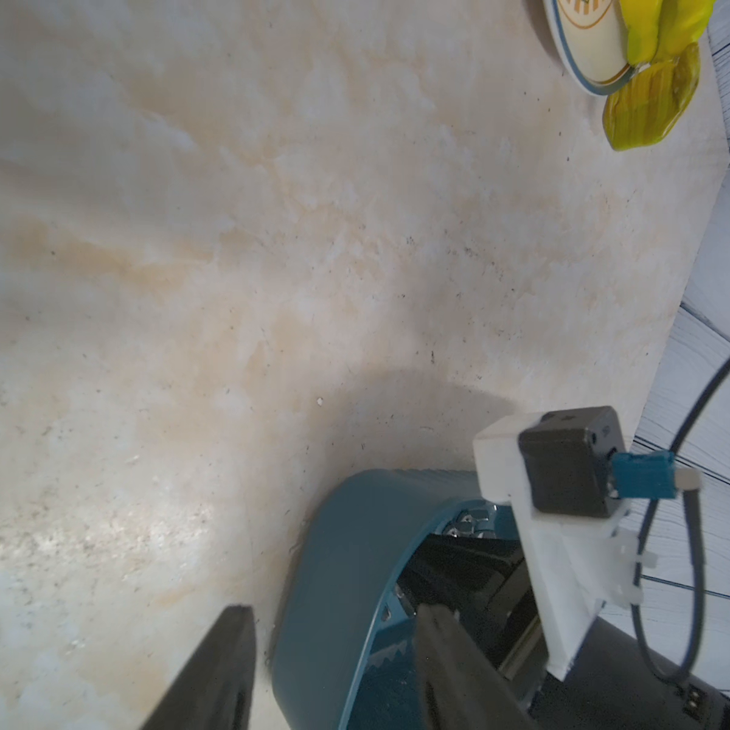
1. Along the approach vector, what's the offset from the TCP to the round plate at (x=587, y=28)?
a) 6.6 inches b) 15.4 inches c) 4.3 inches d) 10.1 inches
d) 10.1 inches
2. Estimate the sideways and vertical offset of the round plate from the gripper's line of sight.
a) right by 6.5 inches; up by 6.1 inches b) right by 6.5 inches; down by 6.1 inches c) left by 6.5 inches; down by 6.1 inches d) left by 6.5 inches; up by 6.1 inches
a) right by 6.5 inches; up by 6.1 inches
